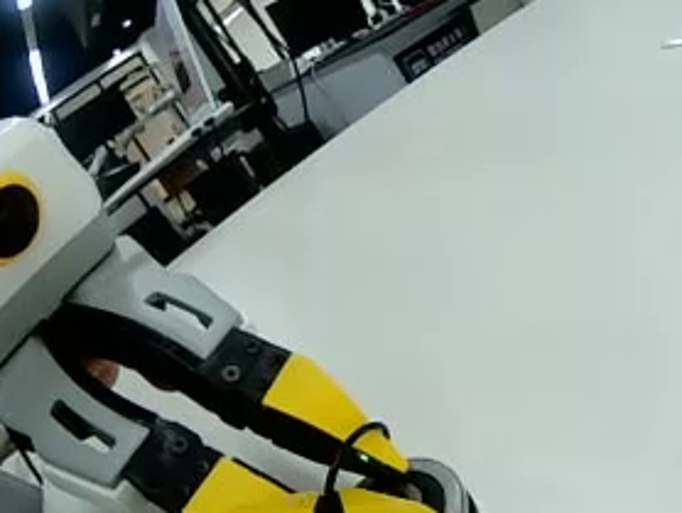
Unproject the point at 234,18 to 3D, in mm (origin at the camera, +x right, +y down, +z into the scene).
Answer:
(-1046, -2383, 4735)

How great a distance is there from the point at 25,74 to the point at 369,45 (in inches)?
138.46

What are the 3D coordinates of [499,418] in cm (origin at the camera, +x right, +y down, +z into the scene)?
(5.5, 5.6, 16.9)

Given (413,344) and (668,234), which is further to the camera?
(413,344)

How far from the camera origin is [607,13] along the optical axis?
552 millimetres

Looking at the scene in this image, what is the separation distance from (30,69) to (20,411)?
485.9 centimetres

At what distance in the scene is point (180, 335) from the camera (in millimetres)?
162

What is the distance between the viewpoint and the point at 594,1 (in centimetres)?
65.0

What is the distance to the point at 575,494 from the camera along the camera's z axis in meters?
0.127

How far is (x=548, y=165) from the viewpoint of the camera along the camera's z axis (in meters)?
0.307

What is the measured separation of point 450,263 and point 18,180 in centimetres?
21.3

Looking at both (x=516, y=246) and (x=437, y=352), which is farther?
(x=516, y=246)

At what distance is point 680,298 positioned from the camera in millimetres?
161

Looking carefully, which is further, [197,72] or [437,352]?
[197,72]

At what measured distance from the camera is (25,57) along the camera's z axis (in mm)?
3658

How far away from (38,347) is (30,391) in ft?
0.054

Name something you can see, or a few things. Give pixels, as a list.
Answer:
- thin black rubber ring [359, 443]

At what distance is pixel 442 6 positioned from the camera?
2.050 metres
